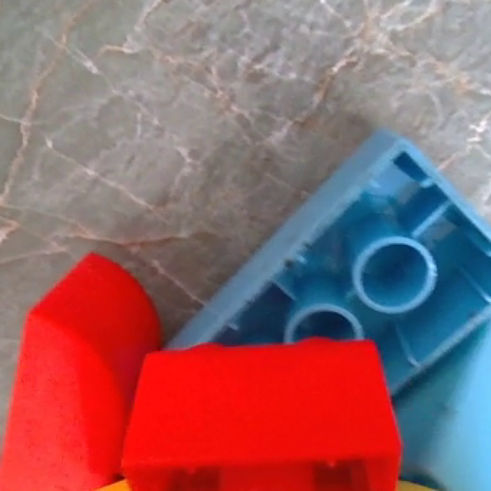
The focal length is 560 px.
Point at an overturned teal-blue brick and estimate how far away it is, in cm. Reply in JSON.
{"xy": [387, 261], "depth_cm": 10.0}
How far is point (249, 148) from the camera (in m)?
0.106
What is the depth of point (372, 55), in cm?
9.9
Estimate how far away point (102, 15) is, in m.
0.098
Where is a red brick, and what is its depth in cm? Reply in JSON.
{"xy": [261, 468], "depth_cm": 6.4}
